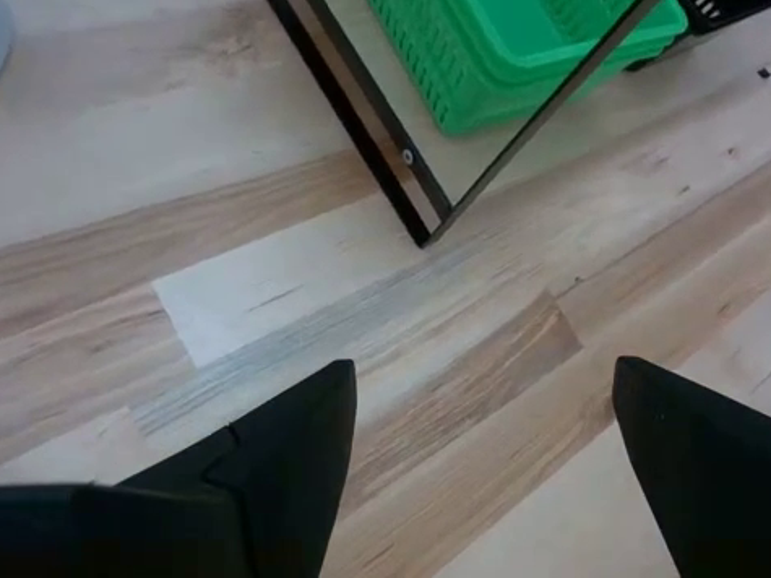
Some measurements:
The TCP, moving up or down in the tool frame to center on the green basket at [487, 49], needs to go 73 mm up.
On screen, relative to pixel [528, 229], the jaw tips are lower.
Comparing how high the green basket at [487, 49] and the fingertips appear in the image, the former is higher.
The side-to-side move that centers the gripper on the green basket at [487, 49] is 8 mm right.
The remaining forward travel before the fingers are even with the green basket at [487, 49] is 119 mm.
